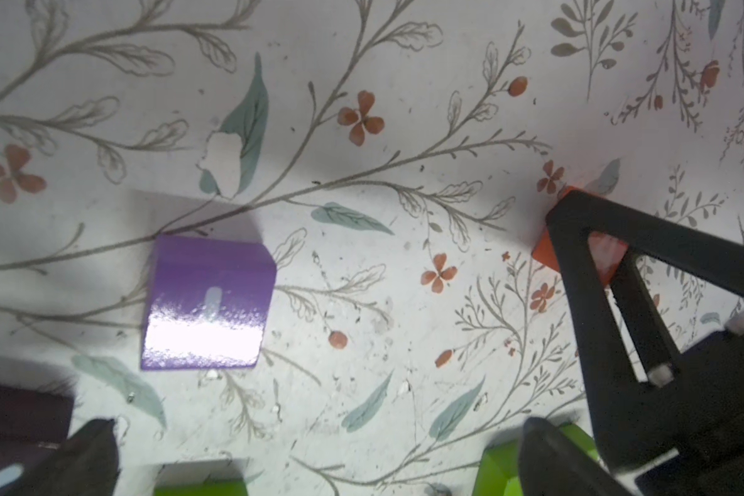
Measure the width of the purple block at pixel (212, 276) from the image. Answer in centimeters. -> About 2.9 centimeters.
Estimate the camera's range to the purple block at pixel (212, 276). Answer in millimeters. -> The camera is 103 millimeters from the purple block at pixel (212, 276).
